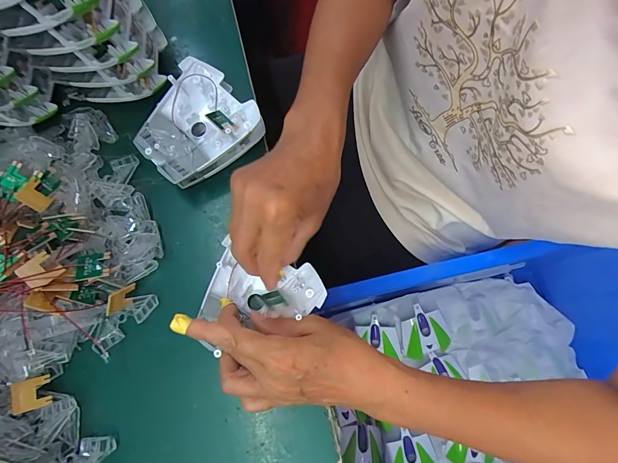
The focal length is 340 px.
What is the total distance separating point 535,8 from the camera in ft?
0.668

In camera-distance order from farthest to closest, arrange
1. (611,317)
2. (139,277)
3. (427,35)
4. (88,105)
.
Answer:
(611,317), (88,105), (139,277), (427,35)

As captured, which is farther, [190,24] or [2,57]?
[190,24]

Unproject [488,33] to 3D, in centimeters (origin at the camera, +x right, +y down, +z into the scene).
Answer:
(12.8, -14.2, 24.2)

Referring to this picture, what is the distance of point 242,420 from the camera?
29.9cm

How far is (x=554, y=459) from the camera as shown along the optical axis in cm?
24.5

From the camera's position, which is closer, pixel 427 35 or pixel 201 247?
pixel 427 35

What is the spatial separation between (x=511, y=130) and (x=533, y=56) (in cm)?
5.2

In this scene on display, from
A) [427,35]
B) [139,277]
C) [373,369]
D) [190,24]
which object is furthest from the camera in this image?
[190,24]

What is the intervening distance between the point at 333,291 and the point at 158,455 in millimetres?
221

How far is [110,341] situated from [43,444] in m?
0.088

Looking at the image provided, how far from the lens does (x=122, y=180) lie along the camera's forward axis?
34.0 centimetres

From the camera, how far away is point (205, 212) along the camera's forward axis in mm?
348

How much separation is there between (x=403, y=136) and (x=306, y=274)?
209 mm

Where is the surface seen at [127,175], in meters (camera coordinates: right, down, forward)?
(-0.184, -0.057, 0.342)

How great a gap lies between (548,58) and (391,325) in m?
0.534

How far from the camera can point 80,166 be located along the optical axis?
0.345 meters

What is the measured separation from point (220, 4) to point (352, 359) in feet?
1.462

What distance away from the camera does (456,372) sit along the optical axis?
2.118 ft

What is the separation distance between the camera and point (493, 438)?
253mm

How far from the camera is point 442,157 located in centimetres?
36.2

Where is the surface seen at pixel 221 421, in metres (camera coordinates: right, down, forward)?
(-0.078, 0.168, 0.299)

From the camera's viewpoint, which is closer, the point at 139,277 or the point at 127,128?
the point at 139,277
